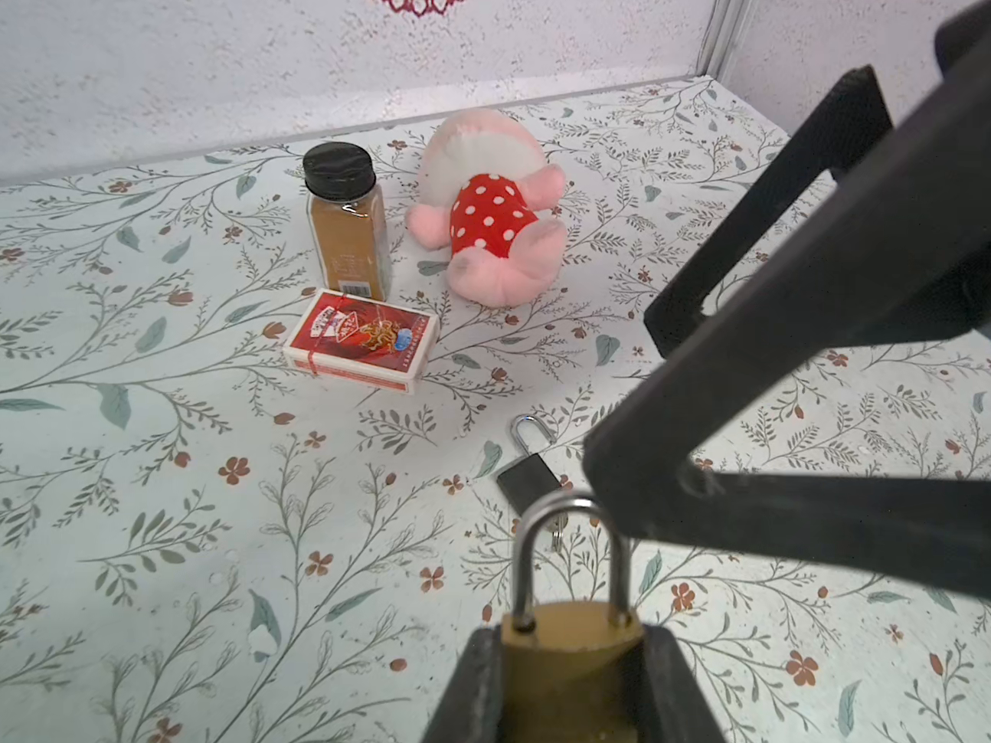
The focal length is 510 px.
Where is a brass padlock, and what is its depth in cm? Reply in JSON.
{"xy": [570, 661], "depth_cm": 8.3}
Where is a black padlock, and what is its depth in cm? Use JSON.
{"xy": [524, 479], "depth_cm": 32.4}
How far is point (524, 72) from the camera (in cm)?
66.9
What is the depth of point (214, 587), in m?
0.27
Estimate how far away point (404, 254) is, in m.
0.44
